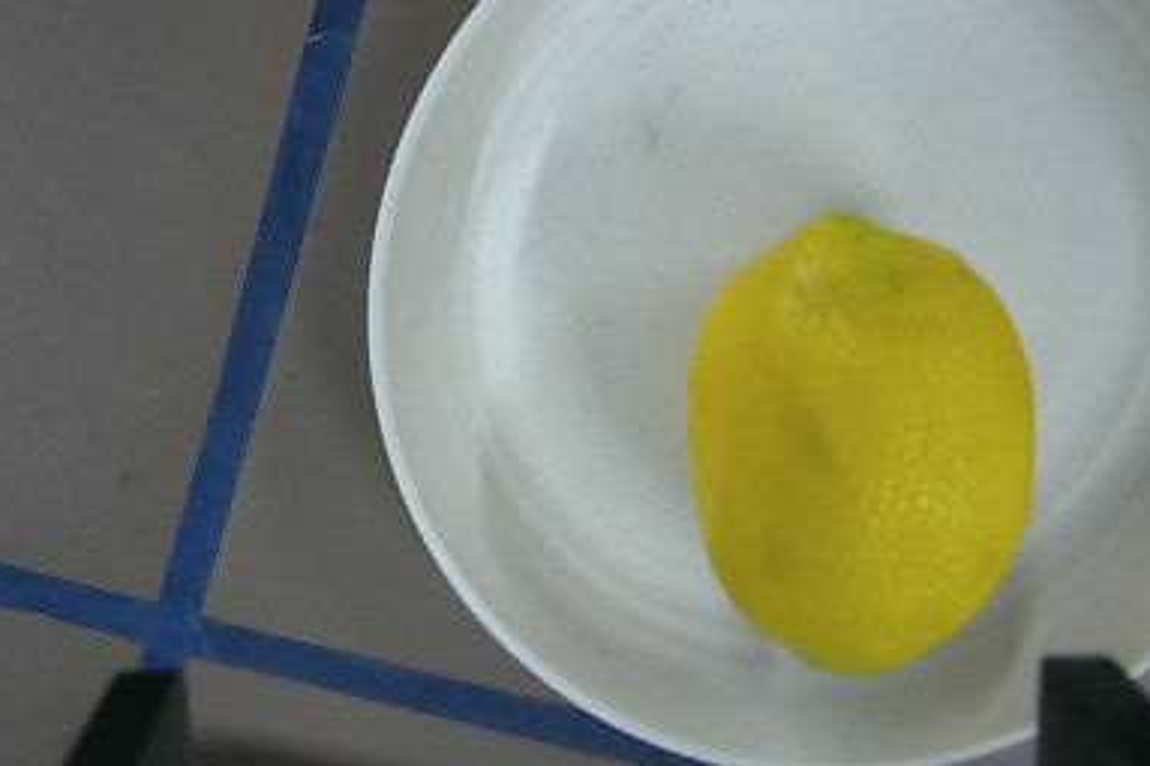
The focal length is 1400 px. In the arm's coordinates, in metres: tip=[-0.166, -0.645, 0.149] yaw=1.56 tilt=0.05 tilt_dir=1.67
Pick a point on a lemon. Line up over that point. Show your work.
Lemon: at (860, 379)
Going straight down, the gripper lands at: (524, 394)
Offset right in the image ≈ 0.055 m
Offset up in the image ≈ 0.016 m
Image right, in the arm's axes = (cos(yaw), sin(yaw)) = (cos(1.56), sin(1.56)) = (0.011, 1.000)
Image up, in the arm's axes = (-sin(yaw), cos(yaw)) = (-1.000, 0.011)
Move = offset right · image right + offset up · image up = 0.055 · (0.011, 1.000) + 0.016 · (-1.000, 0.011) = (-0.015, 0.055) m
Goal = tip + move = (-0.166, -0.645) + (-0.015, 0.055) = (-0.181, -0.590) m
Distance to move = √((-0.015)² + 0.055²) = 0.057 m
Lined up to begin with (within 0.02 m)? 0.057 ≥ 0.02, so no
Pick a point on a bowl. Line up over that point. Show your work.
Bowl: at (938, 19)
Going straight down, the gripper lands at: (524, 394)
Offset right in the image ≈ 0.087 m
Offset up in the image ≈ 0.078 m
Image right, in the arm's axes = (cos(yaw), sin(yaw)) = (cos(1.56), sin(1.56)) = (0.011, 1.000)
Image up, in the arm's axes = (-sin(yaw), cos(yaw)) = (-1.000, 0.011)
Move = offset right · image right + offset up · image up = 0.087 · (0.011, 1.000) + 0.078 · (-1.000, 0.011) = (-0.077, 0.088) m
Goal = tip + move = (-0.166, -0.645) + (-0.077, 0.088) = (-0.243, -0.557) m
Distance to move = √((-0.077)² + 0.088²) = 0.117 m
Lined up to begin with (within 0.02 m)? 0.117 ≥ 0.02, so no
